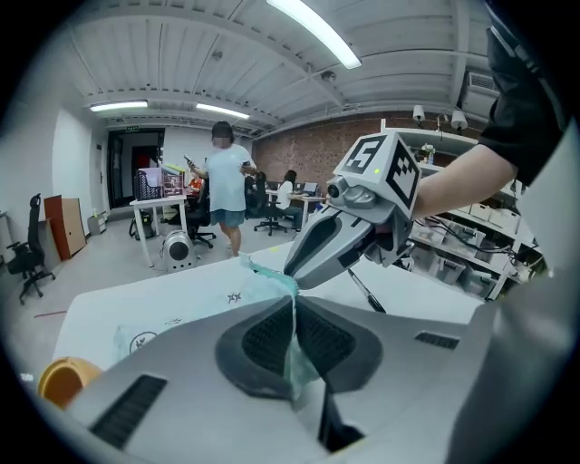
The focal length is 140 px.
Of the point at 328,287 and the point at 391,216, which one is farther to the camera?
the point at 328,287

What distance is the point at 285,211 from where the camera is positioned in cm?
255.4

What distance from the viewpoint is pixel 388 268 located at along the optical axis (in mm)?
335

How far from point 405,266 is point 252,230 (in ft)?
8.27

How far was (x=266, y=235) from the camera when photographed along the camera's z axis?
2.55 metres

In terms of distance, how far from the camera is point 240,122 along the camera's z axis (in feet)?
10.70

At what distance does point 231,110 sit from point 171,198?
2510mm

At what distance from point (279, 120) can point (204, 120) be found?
7.325ft

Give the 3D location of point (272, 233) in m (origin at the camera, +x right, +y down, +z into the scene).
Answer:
(-0.372, 0.030, 2.671)

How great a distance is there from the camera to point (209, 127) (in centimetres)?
318.9

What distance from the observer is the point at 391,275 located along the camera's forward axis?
0.30 m

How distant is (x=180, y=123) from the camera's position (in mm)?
2602

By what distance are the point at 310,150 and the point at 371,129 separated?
1.41m

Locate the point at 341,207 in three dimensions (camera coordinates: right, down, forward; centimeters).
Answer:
(6.3, -3.1, 16.5)

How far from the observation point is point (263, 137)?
12.992 feet

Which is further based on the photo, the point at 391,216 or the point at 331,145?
the point at 331,145

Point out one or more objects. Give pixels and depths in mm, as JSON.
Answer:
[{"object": "black pen", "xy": [367, 292], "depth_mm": 235}]

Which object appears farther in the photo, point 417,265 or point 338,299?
point 417,265
